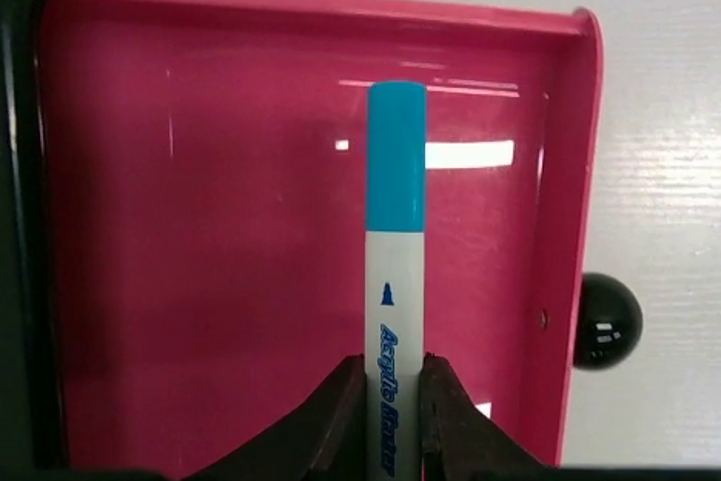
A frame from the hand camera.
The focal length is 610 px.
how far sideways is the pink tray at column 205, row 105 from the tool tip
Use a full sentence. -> The left-right offset of the pink tray at column 205, row 105 with respect to the end effector is 5.3 cm to the left.
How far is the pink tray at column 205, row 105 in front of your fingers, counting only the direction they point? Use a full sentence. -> The forward offset of the pink tray at column 205, row 105 from the gripper's fingertips along the tool axis is 6.9 cm.
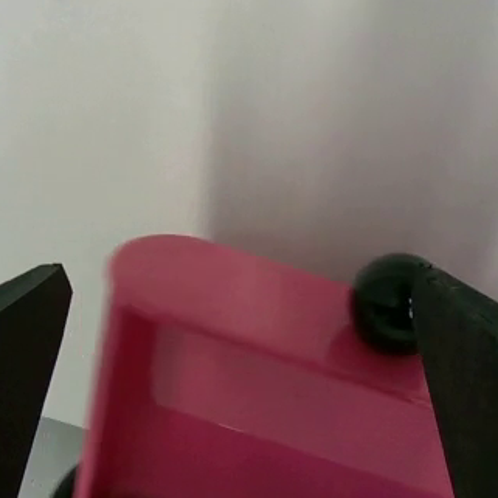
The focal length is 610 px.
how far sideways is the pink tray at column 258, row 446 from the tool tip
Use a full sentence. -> The left-right offset of the pink tray at column 258, row 446 with respect to the end effector is 0.5 cm to the right.
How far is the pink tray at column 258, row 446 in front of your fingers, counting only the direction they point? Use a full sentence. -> The forward offset of the pink tray at column 258, row 446 from the gripper's fingertips along the tool axis is 1.3 cm.
